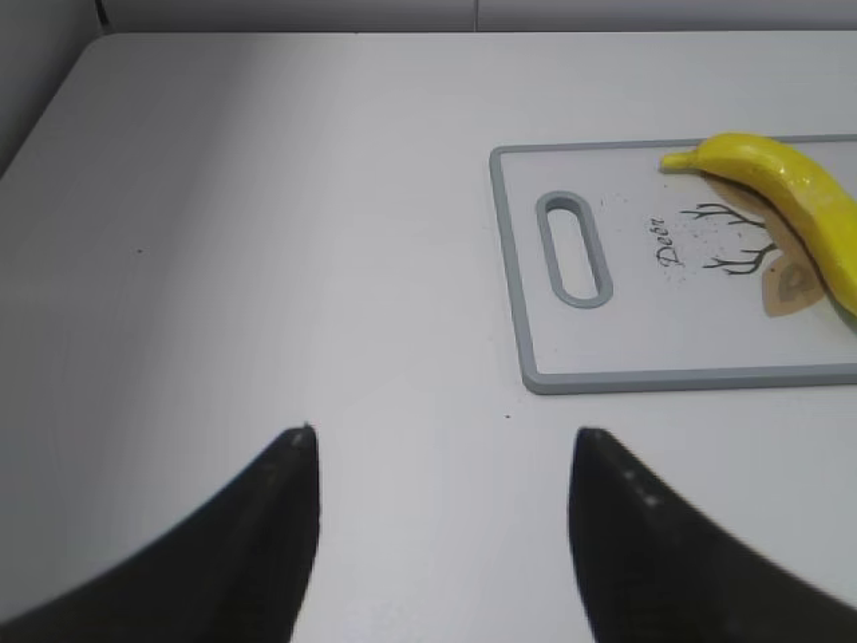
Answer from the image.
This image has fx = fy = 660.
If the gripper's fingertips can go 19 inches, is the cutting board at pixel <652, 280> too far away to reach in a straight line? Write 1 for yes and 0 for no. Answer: 0
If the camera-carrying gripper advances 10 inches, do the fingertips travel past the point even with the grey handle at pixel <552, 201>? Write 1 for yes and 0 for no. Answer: 0
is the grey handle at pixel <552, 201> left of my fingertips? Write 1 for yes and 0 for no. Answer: 0
